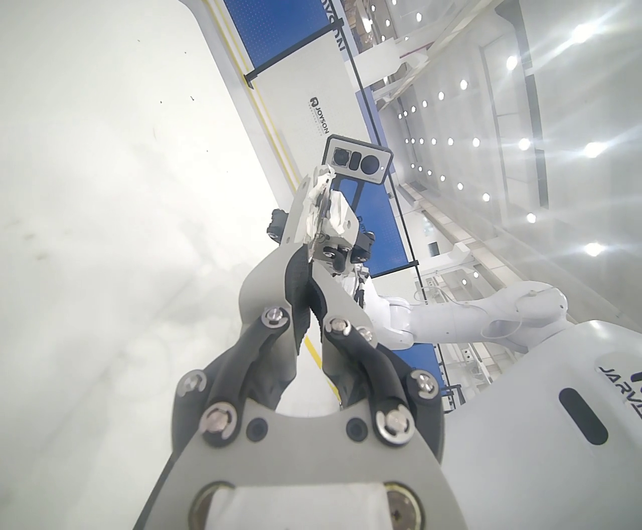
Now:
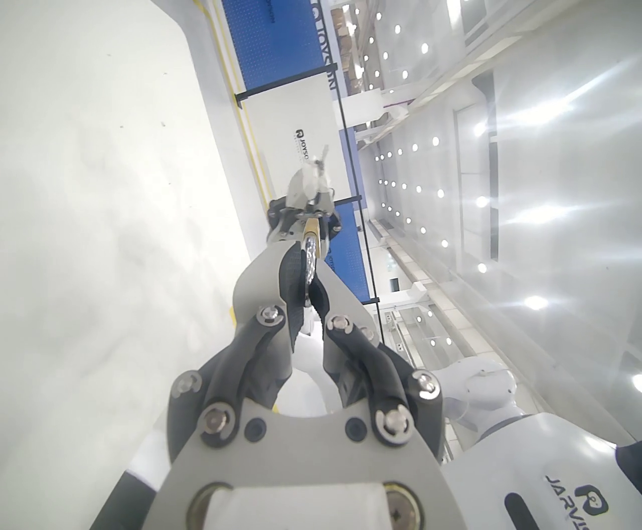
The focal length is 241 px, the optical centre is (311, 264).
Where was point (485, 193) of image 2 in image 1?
[527, 135]
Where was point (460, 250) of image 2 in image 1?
[504, 201]
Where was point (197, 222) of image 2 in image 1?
[233, 183]
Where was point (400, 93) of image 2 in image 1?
[416, 38]
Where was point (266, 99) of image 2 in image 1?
[276, 73]
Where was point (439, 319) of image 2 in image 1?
[487, 279]
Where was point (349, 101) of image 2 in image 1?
[362, 59]
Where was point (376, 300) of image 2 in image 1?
[416, 263]
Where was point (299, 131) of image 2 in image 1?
[313, 100]
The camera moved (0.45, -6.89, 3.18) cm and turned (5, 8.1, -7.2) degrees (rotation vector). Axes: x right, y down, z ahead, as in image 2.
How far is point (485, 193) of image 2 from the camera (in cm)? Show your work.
Match in image 1: (527, 135)
Lens distortion: too large to triangulate
Depth ≈ 463.9 cm
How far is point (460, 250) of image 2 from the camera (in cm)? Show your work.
Match in image 1: (504, 201)
Lens distortion: too large to triangulate
Depth ≈ 575.4 cm
